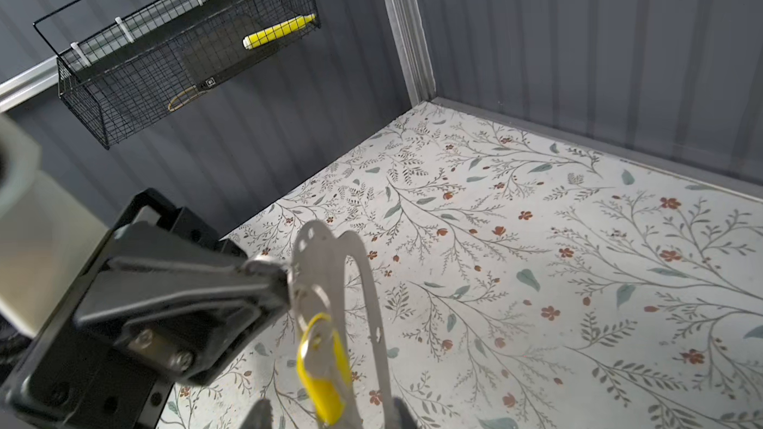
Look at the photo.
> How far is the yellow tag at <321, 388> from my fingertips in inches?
0.8 inches
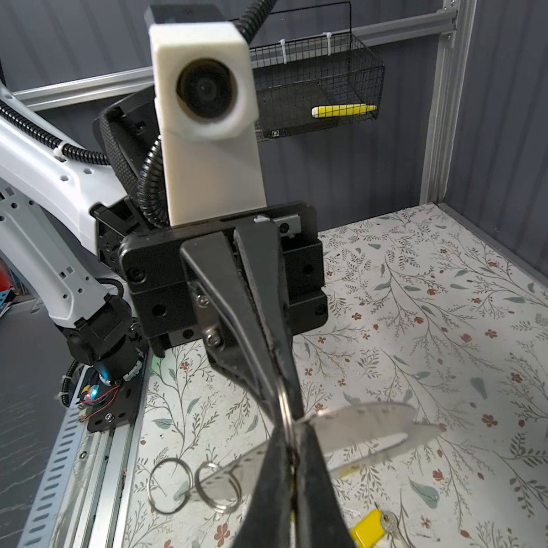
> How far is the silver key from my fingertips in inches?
13.2 inches
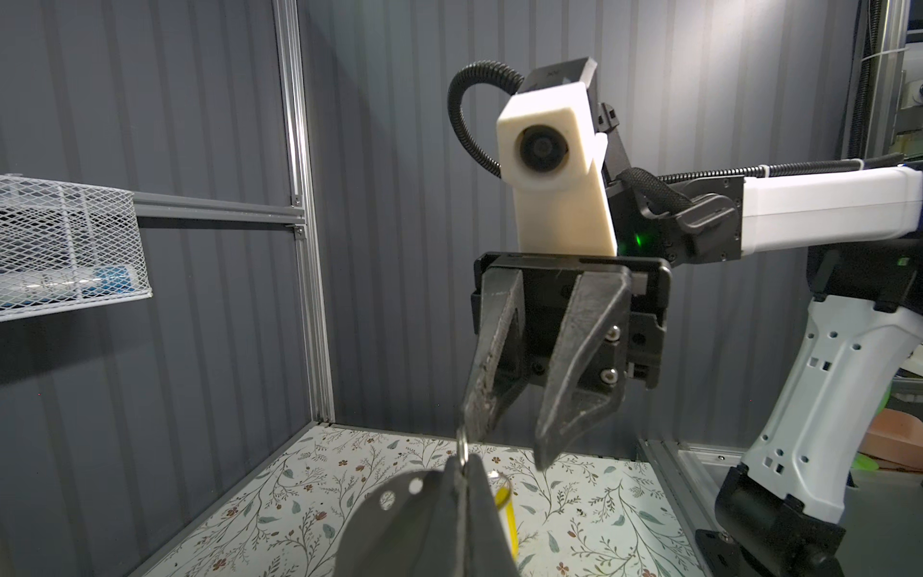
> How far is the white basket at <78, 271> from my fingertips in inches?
16.7 inches
